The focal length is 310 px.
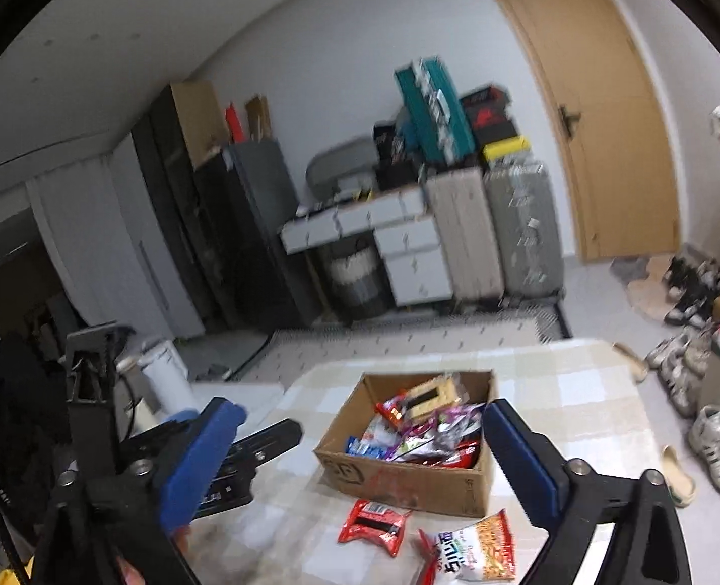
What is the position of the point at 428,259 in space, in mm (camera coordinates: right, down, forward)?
(352, -175, 1580)

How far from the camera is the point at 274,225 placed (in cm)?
191.0

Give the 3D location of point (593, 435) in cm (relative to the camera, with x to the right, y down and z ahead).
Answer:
(28.9, 16.8, 26.8)

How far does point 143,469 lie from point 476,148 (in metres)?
1.652

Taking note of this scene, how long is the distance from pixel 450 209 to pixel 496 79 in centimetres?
95.4

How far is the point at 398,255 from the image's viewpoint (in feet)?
5.360

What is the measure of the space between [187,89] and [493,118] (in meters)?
2.203

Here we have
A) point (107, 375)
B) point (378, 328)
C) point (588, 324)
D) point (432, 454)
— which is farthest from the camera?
point (378, 328)

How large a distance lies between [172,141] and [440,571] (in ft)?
8.876

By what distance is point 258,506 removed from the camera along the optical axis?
1.131ft

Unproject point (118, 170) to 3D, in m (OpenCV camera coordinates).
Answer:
(-2.401, -1.293, 2.221)

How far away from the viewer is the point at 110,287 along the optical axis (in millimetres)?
2359

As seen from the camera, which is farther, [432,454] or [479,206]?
[479,206]

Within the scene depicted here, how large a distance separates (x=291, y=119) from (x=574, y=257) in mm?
2126

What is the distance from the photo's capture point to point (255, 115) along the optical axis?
1929 millimetres

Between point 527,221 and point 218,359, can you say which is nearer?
point 527,221

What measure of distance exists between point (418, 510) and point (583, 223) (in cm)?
195.5

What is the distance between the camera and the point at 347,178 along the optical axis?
1.841 metres

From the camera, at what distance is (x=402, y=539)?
0.248 m

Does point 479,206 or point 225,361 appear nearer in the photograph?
point 479,206

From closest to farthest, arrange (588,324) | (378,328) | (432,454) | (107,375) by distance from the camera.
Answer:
(107,375) → (432,454) → (588,324) → (378,328)

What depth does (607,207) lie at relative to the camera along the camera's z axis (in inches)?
55.89

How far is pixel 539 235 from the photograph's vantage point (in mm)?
1284
